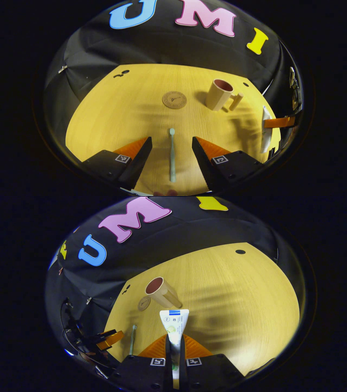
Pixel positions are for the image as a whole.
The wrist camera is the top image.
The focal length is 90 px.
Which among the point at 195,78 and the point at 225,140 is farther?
the point at 195,78

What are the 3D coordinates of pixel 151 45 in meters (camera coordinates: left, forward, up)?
(0.123, 0.397, 0.357)

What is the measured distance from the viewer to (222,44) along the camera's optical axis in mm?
348

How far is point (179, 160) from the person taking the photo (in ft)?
0.55

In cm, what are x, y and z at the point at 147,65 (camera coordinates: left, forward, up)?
(17.5, 52.9, 26.1)

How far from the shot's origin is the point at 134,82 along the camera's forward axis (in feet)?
1.26

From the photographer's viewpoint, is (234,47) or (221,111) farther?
(234,47)

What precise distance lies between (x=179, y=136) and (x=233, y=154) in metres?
0.17

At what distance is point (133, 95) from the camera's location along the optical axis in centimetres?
32.6

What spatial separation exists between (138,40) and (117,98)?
0.39 m

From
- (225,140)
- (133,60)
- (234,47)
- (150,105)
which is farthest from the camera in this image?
(133,60)

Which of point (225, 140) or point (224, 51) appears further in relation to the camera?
point (224, 51)

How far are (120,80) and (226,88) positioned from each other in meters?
0.50

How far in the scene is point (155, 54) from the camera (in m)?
0.46

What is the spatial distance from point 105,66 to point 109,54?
11.4cm

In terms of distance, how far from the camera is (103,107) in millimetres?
257

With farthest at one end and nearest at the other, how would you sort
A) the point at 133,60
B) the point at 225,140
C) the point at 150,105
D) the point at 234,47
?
the point at 133,60 → the point at 234,47 → the point at 150,105 → the point at 225,140

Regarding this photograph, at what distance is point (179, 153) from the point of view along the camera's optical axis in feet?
0.60

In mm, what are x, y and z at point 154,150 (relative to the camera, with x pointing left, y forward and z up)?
(47, 187, -147)

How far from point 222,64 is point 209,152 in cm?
60.4

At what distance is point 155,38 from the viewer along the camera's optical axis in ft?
1.18

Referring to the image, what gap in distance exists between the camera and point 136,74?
0.44 metres

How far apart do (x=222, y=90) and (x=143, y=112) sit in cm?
26.1
